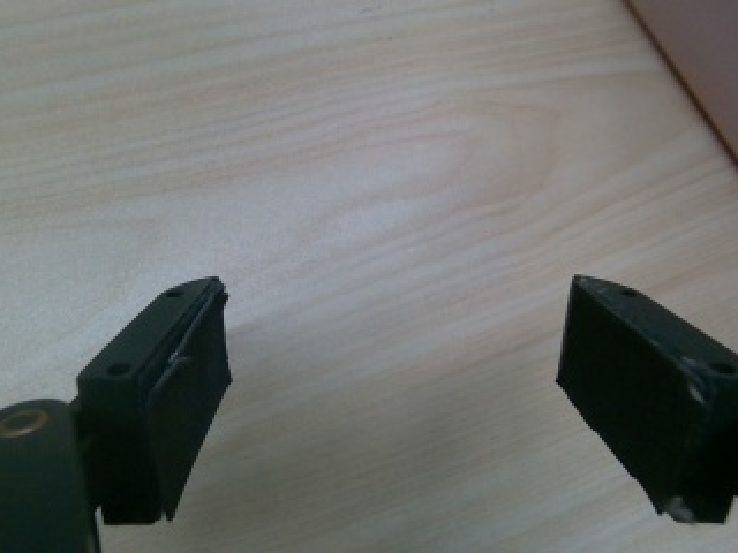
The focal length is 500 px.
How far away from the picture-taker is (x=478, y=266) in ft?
0.48

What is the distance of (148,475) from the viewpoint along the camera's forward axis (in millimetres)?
66

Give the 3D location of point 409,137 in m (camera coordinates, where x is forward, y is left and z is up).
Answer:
(0.148, -0.012, 0.041)

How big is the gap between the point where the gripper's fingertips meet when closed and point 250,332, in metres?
0.04

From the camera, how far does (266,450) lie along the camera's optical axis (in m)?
0.12

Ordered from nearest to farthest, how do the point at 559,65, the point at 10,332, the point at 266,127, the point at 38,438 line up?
the point at 38,438 → the point at 10,332 → the point at 266,127 → the point at 559,65

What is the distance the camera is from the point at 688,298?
0.16 m

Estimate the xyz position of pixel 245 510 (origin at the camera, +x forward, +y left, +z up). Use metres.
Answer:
(0.121, 0.030, -0.057)

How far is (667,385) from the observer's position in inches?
2.91

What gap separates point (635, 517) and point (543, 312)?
6.1 cm

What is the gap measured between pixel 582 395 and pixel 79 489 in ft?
0.27

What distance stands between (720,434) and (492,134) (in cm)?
10.8

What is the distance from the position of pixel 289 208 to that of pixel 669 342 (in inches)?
3.72

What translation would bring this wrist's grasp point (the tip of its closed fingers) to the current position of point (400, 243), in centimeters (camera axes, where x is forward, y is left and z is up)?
(2.8, -0.4, 1.7)

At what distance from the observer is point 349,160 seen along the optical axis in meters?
0.14

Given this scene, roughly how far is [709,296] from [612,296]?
3.67 inches

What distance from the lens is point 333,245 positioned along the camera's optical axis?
137 millimetres

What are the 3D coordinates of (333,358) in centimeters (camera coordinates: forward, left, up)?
(13.2, 1.0, -2.2)

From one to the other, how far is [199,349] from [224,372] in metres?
0.01

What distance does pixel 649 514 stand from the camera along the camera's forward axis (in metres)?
0.14

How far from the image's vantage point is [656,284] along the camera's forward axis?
0.16 m

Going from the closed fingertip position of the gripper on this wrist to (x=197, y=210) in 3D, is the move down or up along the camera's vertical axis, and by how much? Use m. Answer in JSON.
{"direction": "up", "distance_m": 0.025}

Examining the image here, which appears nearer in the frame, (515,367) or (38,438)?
(38,438)

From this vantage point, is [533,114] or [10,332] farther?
[533,114]

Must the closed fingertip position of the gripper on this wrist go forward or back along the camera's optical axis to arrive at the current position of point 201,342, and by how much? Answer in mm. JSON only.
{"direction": "back", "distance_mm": 30}

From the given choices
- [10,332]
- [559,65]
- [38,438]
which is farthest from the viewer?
[559,65]
